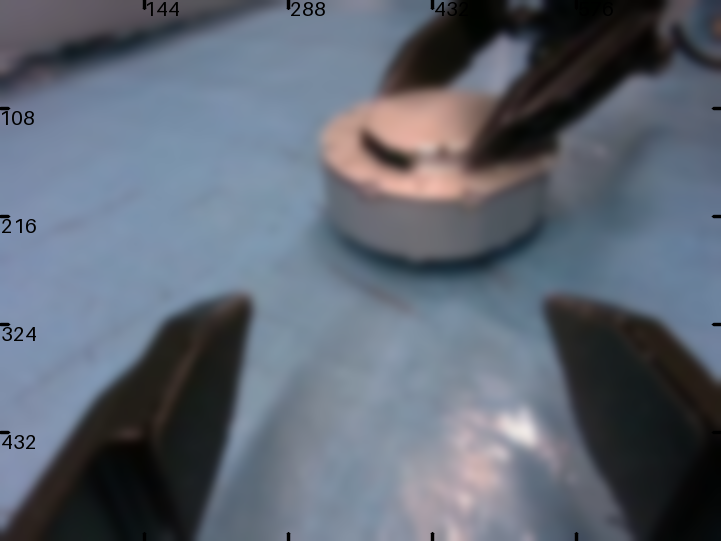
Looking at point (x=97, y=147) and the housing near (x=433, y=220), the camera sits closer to the housing near (x=433, y=220).
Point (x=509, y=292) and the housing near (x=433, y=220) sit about 40 mm from each other.
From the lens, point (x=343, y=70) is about 391 mm away.
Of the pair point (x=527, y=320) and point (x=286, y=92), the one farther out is point (x=286, y=92).
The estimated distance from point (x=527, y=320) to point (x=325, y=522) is 91 mm.
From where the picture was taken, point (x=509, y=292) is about 162 mm away.
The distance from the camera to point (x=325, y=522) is 105 mm.
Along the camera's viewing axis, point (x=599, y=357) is 83 mm out.
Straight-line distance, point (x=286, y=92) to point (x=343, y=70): 67 mm.
